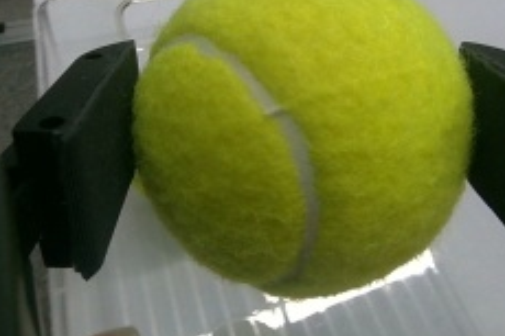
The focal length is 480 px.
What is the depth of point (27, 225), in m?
0.076
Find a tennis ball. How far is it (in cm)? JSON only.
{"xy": [301, 104], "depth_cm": 7.9}
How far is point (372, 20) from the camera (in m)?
0.086
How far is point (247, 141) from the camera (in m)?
0.081
